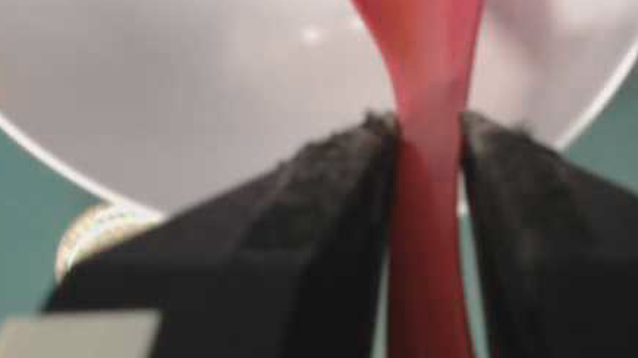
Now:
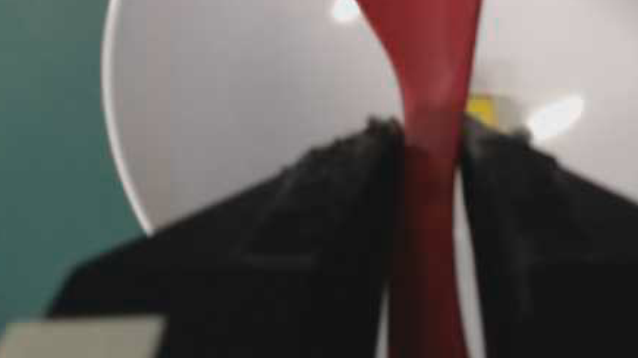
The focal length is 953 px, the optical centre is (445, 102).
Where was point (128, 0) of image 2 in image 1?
out of view
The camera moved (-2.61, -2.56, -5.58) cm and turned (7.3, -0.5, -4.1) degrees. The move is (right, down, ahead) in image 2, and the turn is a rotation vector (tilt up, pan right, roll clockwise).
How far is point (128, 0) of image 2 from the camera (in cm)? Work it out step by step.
Match in image 1: out of view, so can't triangulate
Depth ≈ 22.2 cm
